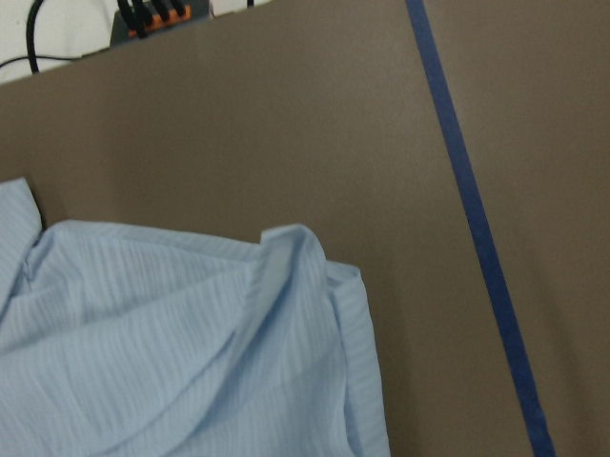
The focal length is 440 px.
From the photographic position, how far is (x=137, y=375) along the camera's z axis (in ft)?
0.83

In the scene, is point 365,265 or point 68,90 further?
point 68,90

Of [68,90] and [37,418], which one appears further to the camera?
[68,90]

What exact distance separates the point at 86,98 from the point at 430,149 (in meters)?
0.23

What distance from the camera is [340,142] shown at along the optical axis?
26.1cm

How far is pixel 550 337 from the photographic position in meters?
0.22

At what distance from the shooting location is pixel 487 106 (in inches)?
9.89

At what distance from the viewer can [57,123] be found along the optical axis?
0.29m

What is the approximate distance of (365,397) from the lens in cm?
21.8

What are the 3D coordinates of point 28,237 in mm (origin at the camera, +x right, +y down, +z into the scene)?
(-170, 6, 270)

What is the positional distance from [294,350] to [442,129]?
15.0 centimetres

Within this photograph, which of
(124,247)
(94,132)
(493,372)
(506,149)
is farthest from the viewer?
(94,132)

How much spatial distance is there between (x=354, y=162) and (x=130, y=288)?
0.501 feet

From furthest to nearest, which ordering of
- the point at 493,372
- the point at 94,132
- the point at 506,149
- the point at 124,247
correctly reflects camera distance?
the point at 94,132, the point at 124,247, the point at 506,149, the point at 493,372

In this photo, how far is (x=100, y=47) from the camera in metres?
0.43

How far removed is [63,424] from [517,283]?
0.872 feet

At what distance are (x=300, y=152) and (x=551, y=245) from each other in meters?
0.15

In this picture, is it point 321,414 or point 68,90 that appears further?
point 68,90

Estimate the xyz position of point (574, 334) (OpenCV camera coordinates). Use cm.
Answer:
(13.5, 5.4, 22.2)

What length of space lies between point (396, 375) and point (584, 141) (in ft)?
0.53

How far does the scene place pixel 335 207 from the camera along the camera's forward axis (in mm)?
254

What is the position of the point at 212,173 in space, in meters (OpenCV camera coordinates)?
(-0.058, -0.033, 0.270)

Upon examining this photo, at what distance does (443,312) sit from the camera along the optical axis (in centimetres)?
23.4
